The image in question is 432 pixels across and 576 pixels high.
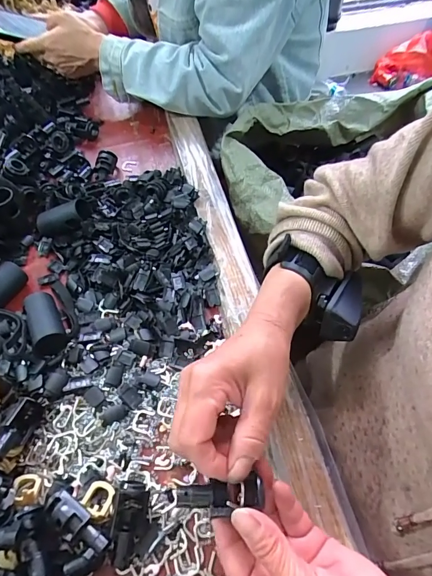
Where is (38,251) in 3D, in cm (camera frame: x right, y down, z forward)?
(-21.9, -4.5, 45.5)

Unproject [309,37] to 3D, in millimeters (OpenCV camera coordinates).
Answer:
(155, -416, 612)

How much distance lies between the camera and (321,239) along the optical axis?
0.323m

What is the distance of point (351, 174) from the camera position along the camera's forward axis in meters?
0.321

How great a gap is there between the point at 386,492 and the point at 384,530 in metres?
0.027

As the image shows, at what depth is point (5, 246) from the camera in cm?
44.0

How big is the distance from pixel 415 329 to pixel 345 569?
0.151 m

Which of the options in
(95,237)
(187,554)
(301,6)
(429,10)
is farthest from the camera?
(429,10)

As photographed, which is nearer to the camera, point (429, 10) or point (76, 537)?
point (76, 537)

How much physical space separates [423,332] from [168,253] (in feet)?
0.899

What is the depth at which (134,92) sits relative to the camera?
1.863ft

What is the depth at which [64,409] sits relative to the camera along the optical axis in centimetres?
33.1

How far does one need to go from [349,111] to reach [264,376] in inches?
22.81

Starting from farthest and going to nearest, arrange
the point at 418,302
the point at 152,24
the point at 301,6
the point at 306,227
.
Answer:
the point at 152,24 → the point at 301,6 → the point at 306,227 → the point at 418,302

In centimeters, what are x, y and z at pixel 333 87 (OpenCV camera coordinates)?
(54.5, -93.1, 171.6)

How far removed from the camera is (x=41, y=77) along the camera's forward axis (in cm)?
61.3

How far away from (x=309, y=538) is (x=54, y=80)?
72.8 centimetres

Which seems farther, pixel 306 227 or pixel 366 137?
pixel 366 137

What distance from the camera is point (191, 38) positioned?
0.554 m

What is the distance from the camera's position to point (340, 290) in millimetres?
321

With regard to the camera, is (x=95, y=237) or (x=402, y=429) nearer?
(x=402, y=429)

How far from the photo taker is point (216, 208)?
1.506 feet

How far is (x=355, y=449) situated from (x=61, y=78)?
710 millimetres
